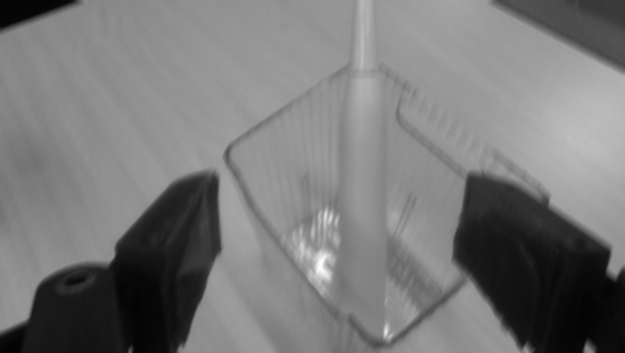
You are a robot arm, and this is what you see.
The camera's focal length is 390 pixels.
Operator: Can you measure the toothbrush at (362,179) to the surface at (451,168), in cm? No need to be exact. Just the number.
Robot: 4
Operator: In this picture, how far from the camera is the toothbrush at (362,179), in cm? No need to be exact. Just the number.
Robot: 19
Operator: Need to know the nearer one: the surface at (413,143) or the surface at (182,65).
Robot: surface at (413,143)
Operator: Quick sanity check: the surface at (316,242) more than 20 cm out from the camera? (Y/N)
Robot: Y
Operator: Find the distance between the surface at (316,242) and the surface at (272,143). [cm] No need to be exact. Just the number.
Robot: 10
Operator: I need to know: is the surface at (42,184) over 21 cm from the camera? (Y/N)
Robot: Y
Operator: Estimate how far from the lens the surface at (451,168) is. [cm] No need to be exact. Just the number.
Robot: 19
